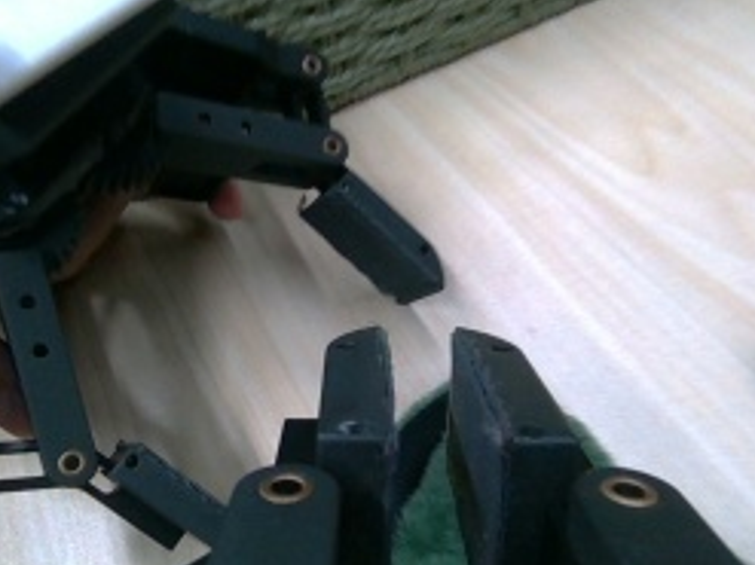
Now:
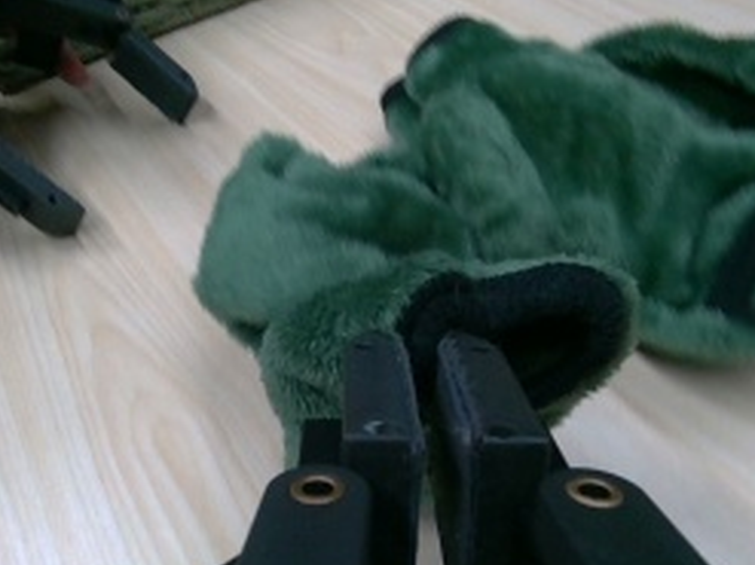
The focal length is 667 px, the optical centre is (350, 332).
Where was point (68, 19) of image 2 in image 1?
[244, 159]
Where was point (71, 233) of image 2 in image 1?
hidden
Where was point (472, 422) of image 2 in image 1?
on the gripper
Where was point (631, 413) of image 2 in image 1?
out of view
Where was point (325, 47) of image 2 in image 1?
[620, 154]
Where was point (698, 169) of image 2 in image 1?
out of view
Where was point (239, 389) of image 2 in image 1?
out of view
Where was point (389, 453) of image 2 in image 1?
on the gripper
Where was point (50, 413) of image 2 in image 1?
out of view
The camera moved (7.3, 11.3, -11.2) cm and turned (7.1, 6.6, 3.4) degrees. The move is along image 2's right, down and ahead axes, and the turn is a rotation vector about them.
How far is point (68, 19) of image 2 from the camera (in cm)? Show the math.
Same point in image 1: (244, 159)
Lens distortion: small
With the camera's turn undone = (244, 159) rotated by (-7.1, -6.6, -3.4) degrees = (159, 250)
Disparity in y = 250 - 19 = 231 px
Pixels from centre = 250 - 332 = -82 px
Depth = (focal length * move down - pixels from centre * move ahead) / disparity = (667 * 11.3 - (-82) * (-11.2)) / 231 = (7537.1 - 918.4) / 231 = 6618.7 / 231 = 28.7 cm
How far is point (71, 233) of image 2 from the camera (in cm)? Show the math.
Same point in image 1: hidden, so can't triangulate
Depth ≈ 26.7 cm
